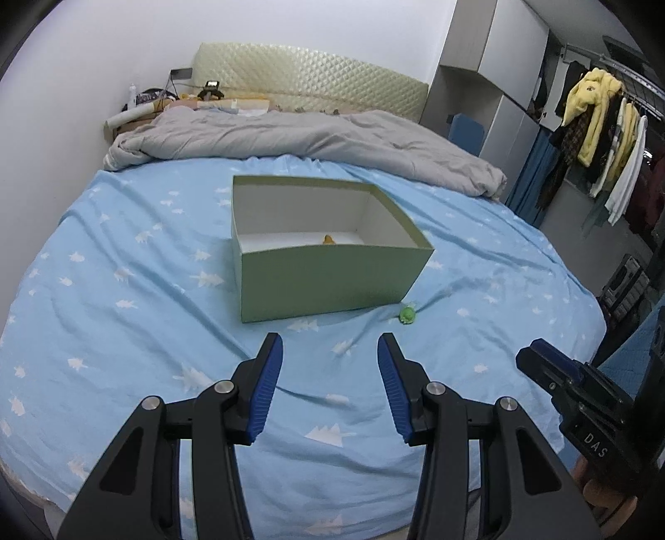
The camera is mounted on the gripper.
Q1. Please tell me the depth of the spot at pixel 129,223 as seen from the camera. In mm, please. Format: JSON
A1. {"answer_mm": 358}

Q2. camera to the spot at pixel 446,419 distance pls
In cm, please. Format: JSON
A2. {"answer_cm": 6.0}

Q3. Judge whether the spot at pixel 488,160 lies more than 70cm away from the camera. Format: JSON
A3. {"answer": true}

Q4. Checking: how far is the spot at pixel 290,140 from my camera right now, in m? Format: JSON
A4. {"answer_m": 0.687}

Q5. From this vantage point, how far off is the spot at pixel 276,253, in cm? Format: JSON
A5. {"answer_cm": 23.2}

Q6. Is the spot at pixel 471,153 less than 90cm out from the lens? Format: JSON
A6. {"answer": false}

